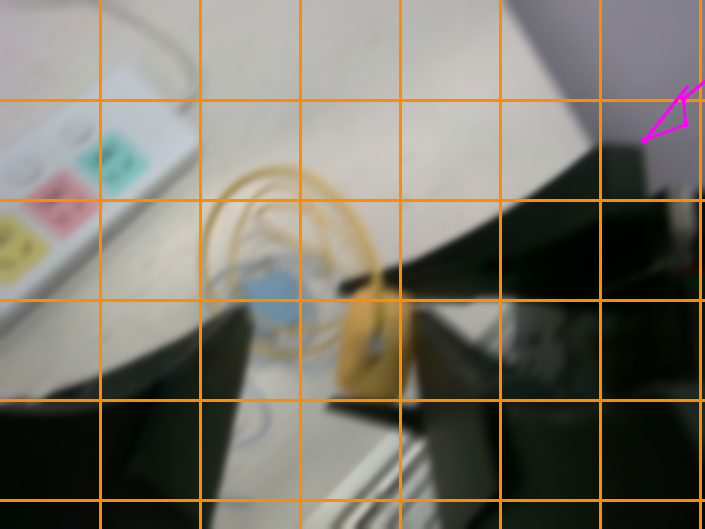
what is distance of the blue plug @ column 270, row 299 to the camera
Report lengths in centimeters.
approx. 33.0 cm

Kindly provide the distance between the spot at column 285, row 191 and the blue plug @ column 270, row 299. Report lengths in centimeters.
approx. 10.0 cm

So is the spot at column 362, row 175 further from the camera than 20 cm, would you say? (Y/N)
Y

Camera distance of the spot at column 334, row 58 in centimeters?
approx. 40.6 cm

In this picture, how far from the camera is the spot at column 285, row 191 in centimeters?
approx. 37.3 cm

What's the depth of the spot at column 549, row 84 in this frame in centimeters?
approx. 51.0 cm

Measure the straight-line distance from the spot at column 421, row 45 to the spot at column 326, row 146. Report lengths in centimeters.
approx. 16.3 cm

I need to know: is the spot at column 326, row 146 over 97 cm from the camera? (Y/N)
N

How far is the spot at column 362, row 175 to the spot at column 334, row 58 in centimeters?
approx. 11.5 cm

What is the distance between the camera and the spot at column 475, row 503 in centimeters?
approx. 7.4 cm

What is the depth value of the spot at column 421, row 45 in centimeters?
approx. 44.6 cm

